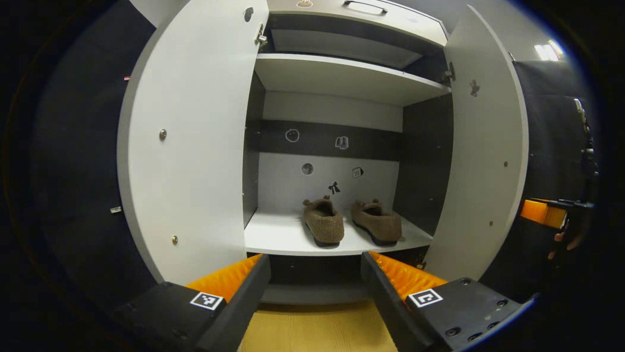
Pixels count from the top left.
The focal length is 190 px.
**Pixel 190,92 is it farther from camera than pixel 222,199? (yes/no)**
no

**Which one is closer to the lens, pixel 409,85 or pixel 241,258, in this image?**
Going with pixel 241,258.

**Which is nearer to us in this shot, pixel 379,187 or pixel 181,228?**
Going with pixel 181,228.

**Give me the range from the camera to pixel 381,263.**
I'd estimate 12.0 cm.

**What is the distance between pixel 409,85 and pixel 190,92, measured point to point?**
About 49.0 cm.

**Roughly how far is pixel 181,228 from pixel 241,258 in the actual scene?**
22.8 cm or so.

